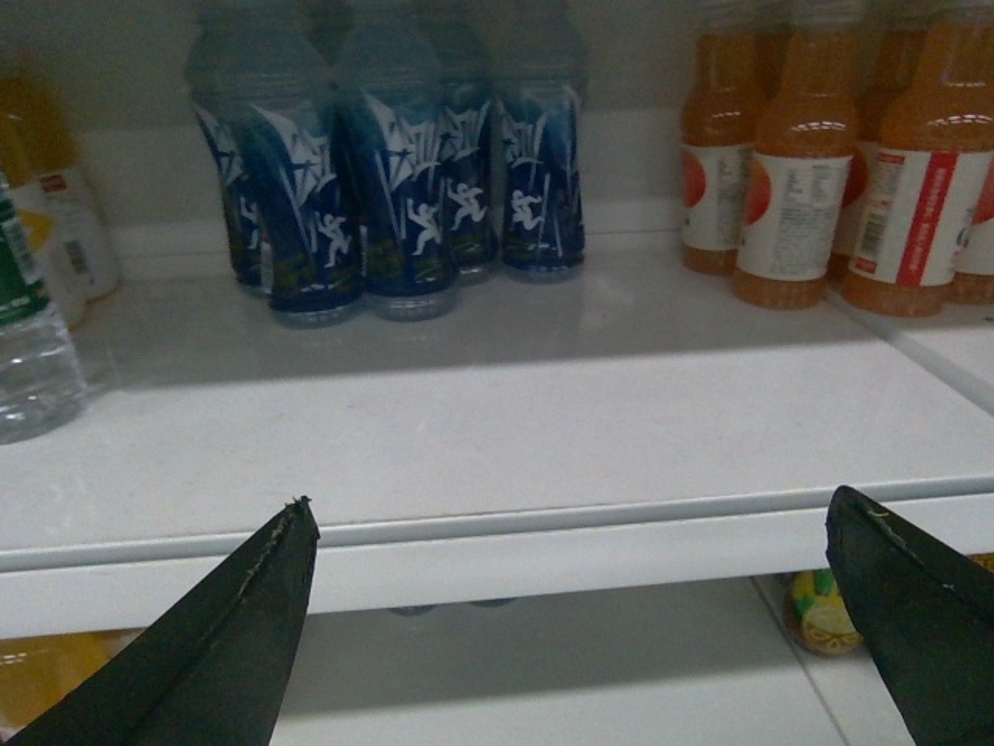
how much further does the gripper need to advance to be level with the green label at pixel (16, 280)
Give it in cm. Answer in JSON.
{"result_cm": 20.8}
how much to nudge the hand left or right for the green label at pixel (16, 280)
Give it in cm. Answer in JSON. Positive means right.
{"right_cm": -24.5}
